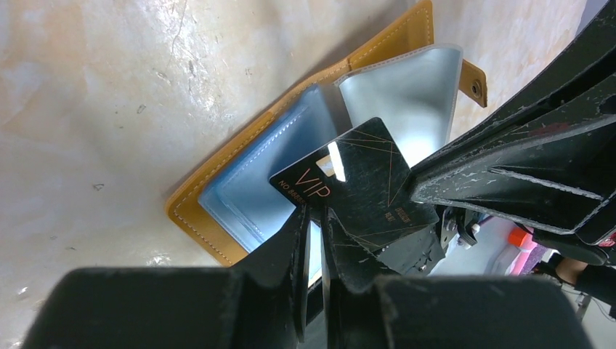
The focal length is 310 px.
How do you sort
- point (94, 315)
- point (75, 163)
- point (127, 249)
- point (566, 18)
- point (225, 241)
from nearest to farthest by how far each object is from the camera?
point (94, 315) < point (75, 163) < point (127, 249) < point (225, 241) < point (566, 18)

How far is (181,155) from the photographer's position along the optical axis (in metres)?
0.116

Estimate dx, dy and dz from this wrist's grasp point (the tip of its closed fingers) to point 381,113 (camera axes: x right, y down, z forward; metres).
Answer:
(0.033, -0.049, 0.004)

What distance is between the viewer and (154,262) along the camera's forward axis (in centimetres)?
12.5

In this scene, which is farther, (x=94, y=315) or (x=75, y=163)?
(x=75, y=163)

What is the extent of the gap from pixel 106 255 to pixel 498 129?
0.536ft

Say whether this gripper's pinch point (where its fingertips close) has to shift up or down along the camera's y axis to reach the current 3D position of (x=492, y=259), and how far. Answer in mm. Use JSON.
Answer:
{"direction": "down", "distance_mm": 151}

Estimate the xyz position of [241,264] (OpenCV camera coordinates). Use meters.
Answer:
(-0.019, 0.024, 0.084)

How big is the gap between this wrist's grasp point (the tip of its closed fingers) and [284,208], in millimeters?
14

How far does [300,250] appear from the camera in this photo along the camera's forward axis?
10.2 centimetres

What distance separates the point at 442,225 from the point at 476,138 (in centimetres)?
20.9

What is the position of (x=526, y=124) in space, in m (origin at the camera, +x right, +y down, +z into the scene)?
(0.087, -0.020, 0.127)

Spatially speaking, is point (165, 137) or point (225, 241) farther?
point (225, 241)

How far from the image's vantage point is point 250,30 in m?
0.116

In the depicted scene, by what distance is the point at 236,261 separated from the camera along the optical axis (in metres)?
0.145

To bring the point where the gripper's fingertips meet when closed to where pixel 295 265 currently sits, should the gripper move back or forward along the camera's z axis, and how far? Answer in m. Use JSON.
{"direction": "back", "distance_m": 0.057}

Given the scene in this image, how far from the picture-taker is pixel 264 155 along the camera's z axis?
0.431 ft

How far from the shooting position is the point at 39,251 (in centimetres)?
9.6

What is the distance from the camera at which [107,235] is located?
0.356 ft

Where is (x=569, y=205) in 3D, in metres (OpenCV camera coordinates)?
(0.120, 0.014, 0.145)

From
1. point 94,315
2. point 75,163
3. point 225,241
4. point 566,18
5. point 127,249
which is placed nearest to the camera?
point 94,315

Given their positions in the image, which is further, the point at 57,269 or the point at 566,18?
the point at 566,18

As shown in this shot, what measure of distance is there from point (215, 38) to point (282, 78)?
0.109 feet

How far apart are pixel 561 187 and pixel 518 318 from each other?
0.136 meters

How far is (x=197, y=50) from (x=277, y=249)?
2.82 inches

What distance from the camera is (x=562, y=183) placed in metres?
0.134

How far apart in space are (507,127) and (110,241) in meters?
0.163
